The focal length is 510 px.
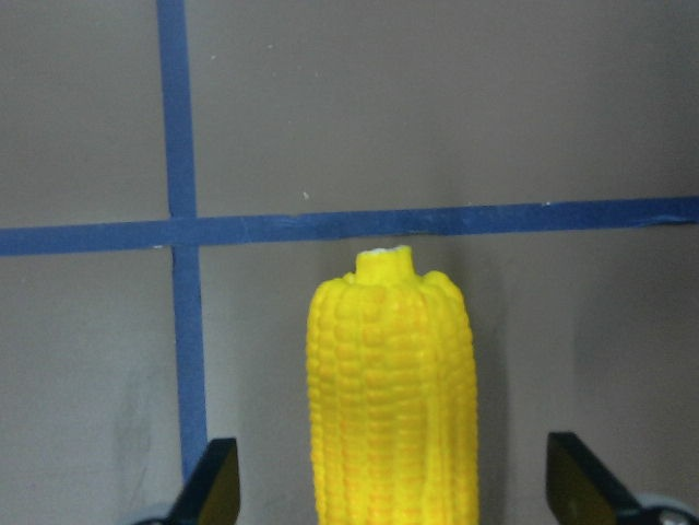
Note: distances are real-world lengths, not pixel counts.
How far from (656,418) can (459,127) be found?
0.124 metres

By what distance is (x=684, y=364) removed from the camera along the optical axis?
17.7 cm

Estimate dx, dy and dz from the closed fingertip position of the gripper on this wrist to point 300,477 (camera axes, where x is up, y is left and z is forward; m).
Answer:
(-0.019, 0.030, 0.023)

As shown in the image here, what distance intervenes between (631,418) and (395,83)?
14.4cm

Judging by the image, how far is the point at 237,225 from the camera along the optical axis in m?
0.180

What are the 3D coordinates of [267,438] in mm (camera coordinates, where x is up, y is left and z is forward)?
(-63, 30, 183)

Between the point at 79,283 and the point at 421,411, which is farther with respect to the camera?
the point at 79,283

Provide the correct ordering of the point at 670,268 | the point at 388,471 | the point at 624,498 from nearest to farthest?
the point at 624,498 → the point at 388,471 → the point at 670,268

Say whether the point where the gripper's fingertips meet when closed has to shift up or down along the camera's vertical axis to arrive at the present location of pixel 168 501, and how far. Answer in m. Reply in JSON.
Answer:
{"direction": "down", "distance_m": 0.029}

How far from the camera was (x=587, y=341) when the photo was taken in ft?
0.583

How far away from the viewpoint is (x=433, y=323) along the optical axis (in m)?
0.141

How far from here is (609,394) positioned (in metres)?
0.178

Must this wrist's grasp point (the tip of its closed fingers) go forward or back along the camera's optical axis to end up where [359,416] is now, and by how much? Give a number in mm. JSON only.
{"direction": "back", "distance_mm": 20}

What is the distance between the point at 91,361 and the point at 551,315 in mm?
166

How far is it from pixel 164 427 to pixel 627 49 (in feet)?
0.689

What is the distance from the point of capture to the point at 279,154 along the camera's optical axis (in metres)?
0.178

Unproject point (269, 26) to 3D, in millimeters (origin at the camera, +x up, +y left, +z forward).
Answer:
(83, 28, 176)

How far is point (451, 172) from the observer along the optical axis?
0.177 metres

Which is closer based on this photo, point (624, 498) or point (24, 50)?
point (624, 498)

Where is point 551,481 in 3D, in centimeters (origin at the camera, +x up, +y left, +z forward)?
(-6.2, -5.7, 14.3)

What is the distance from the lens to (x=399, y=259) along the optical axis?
0.485ft

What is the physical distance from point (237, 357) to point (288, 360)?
1.9 cm

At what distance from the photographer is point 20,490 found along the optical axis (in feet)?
0.615

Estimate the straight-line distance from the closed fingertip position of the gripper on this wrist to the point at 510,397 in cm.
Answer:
4.9

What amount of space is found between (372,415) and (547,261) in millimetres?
84

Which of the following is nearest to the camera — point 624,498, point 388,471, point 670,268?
point 624,498

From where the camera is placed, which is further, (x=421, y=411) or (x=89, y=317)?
(x=89, y=317)
